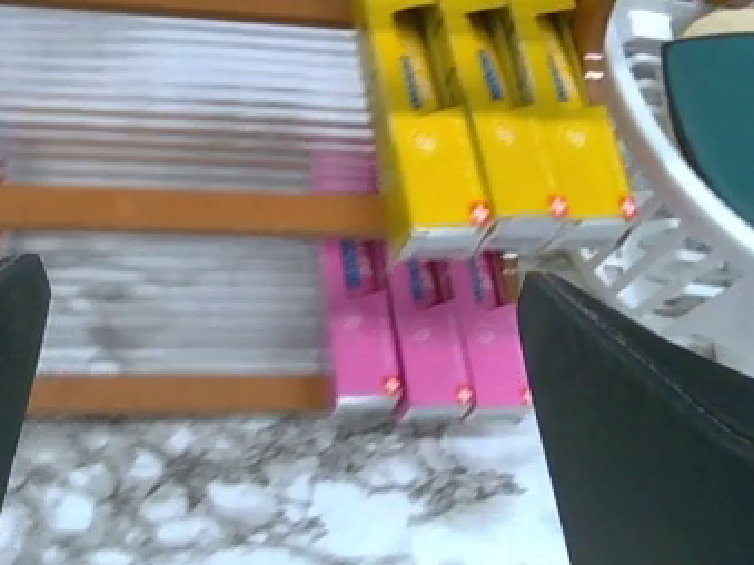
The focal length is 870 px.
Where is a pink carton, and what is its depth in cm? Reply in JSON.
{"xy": [421, 290], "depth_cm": 51.0}
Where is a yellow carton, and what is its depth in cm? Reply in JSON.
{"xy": [434, 201], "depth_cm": 37.4}
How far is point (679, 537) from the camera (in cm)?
8.5
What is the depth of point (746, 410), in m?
0.08
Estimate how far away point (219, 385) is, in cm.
48.7
